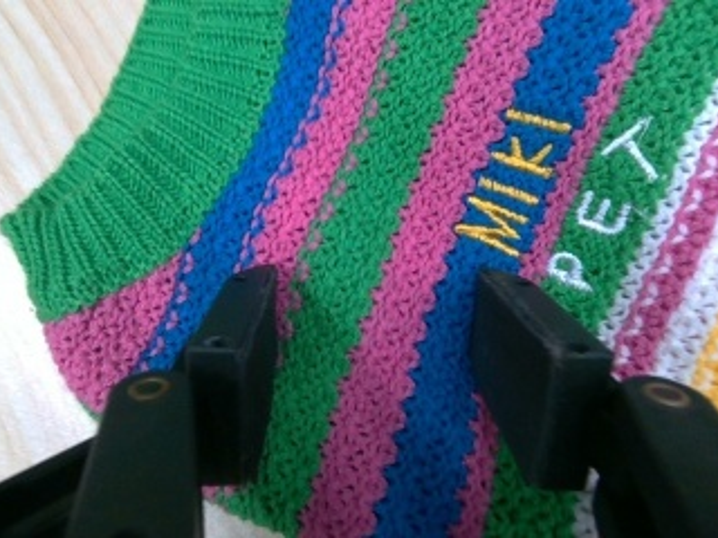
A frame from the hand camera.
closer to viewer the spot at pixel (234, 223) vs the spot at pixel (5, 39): spot at pixel (234, 223)
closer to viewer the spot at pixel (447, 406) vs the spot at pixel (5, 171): spot at pixel (447, 406)
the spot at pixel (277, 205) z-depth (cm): 9.7
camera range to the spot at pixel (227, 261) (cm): 9.5
